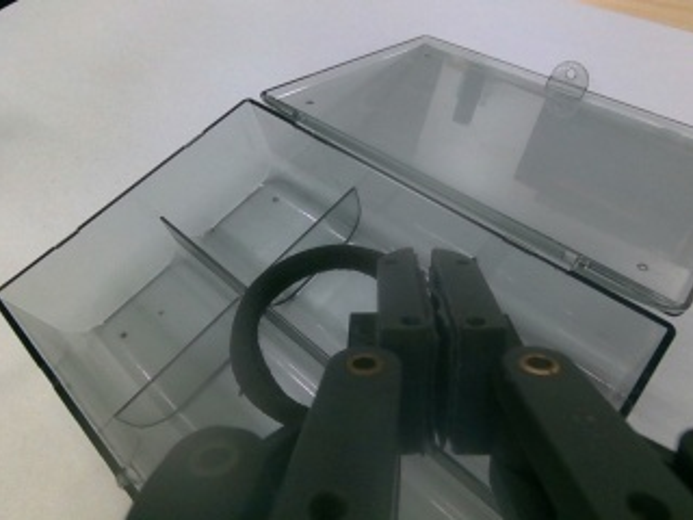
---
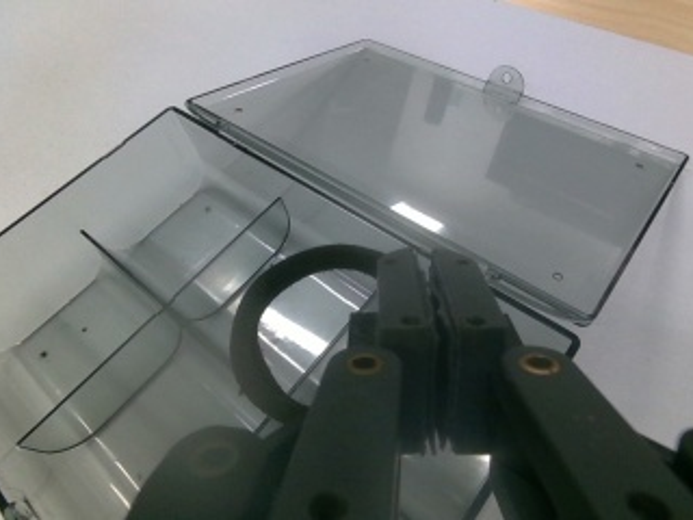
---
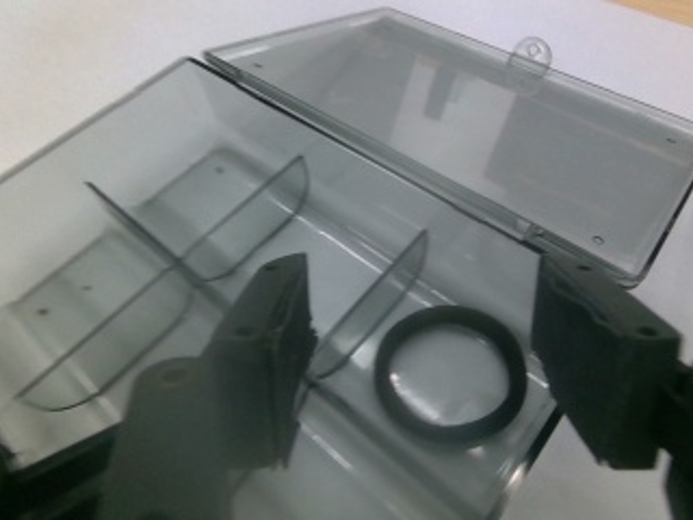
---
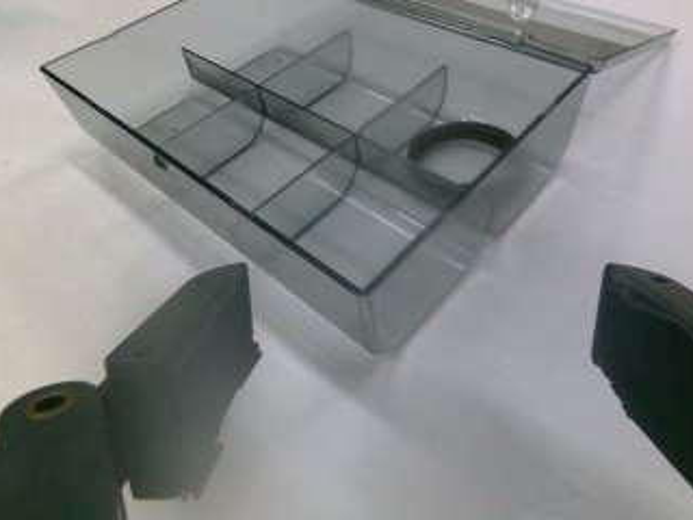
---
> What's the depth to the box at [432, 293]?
About 147 mm
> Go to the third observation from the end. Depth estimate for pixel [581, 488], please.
About 45 mm
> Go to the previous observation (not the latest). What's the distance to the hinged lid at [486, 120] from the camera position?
About 209 mm
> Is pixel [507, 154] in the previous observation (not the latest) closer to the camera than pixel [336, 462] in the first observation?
No
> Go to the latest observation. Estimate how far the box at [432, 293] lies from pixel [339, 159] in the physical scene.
About 80 mm
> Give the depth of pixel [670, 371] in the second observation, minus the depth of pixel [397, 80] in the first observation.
-108 mm
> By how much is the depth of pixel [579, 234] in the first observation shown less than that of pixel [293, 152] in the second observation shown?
49 mm
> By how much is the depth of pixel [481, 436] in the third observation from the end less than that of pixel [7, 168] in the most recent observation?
161 mm
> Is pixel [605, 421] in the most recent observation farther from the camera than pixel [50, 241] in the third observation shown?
No
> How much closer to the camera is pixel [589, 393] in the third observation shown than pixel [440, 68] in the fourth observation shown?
124 mm
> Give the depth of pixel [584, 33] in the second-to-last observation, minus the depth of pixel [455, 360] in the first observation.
158 mm
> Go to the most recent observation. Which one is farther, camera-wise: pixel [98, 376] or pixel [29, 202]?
Pixel [29, 202]
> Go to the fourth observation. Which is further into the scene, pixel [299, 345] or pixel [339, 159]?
Pixel [339, 159]
